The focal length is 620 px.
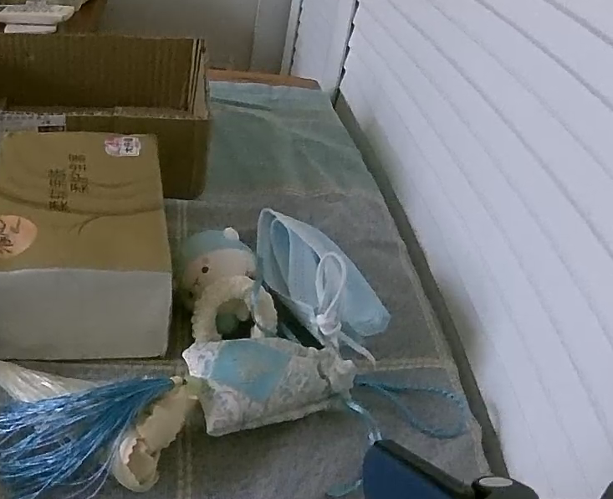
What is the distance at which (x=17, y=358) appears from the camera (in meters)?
0.284

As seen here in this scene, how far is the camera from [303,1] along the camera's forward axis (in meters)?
1.015

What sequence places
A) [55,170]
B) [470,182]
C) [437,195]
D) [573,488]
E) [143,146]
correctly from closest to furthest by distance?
[573,488]
[55,170]
[143,146]
[470,182]
[437,195]

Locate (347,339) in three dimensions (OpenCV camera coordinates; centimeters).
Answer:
(2.1, 4.4, 31.0)

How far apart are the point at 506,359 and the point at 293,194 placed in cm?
19.0

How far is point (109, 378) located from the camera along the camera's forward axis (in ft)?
0.945

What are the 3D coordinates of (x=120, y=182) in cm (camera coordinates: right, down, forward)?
(-9.7, -3.6, 31.8)

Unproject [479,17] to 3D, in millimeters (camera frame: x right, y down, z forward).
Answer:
(115, -146, 368)

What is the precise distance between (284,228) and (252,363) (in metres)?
0.093

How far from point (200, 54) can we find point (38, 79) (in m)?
0.137

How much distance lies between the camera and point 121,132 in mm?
373

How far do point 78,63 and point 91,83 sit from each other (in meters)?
0.021

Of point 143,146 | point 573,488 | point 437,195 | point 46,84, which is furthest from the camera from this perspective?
point 46,84

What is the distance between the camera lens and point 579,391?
26.2 centimetres

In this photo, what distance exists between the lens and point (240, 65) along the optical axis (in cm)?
115.7

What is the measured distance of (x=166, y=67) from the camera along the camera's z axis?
1.590 ft

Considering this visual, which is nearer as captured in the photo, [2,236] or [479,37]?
[2,236]

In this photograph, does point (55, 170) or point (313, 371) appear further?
point (55, 170)

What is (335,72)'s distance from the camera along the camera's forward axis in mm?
659

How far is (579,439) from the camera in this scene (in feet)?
0.840

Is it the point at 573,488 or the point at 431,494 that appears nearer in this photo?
the point at 431,494

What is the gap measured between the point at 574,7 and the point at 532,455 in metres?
0.218

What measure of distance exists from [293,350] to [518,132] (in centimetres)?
17.1
